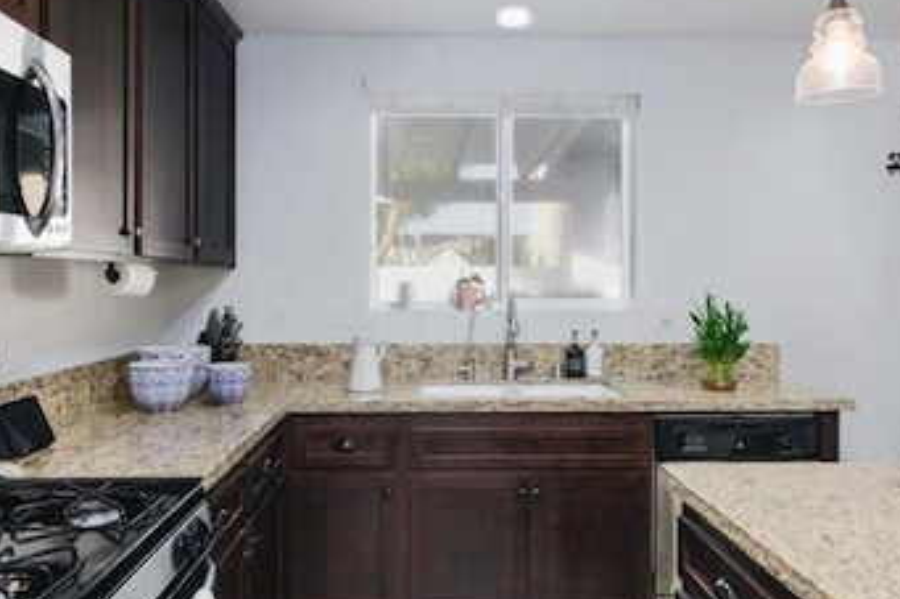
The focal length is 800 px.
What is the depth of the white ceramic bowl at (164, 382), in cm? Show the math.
Edges: (126, 386), (193, 386)
Physical size ≈ 22.7 cm
Apparent size = 193 - 126 = 67 px
Depth = focal length · physical size / apparent size = 800 · 22.7 / 67 = 271.0 cm
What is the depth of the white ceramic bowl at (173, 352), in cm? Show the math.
Edges: (139, 348), (201, 390)
Physical size ≈ 27.2 cm
Apparent size = √((201 - 139)² + (390 - 348)²) = 75 px
Depth = focal length · physical size / apparent size = 800 · 27.2 / 75 = 290.1 cm
